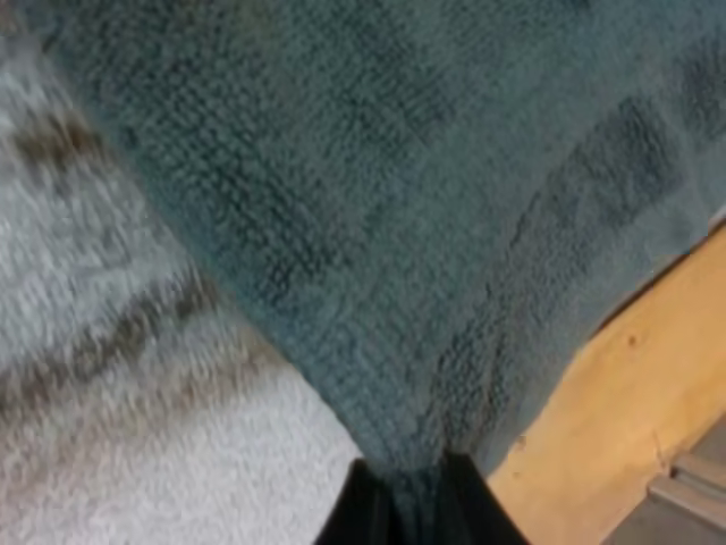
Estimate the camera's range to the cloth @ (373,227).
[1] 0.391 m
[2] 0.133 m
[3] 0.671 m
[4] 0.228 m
2
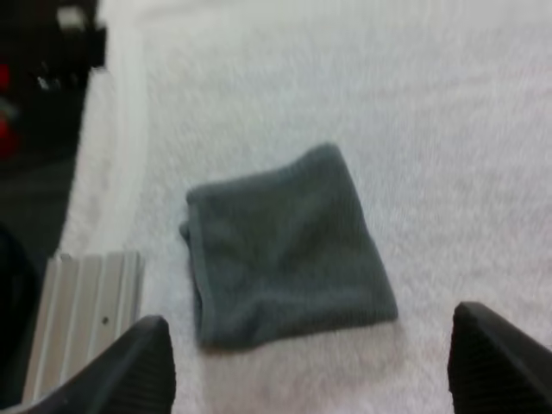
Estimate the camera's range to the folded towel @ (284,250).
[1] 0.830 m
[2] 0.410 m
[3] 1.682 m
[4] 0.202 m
2
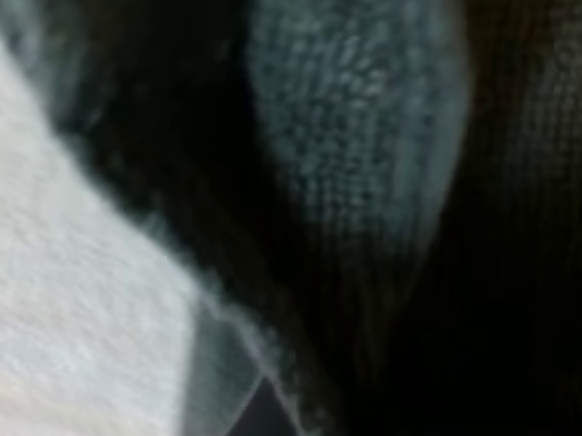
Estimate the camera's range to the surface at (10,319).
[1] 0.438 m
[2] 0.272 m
2
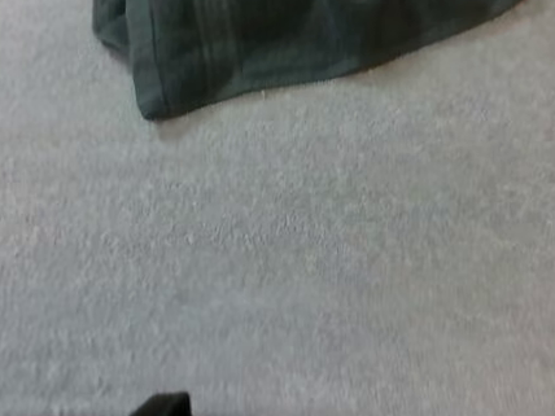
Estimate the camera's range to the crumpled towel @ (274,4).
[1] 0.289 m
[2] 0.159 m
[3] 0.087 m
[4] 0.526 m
4
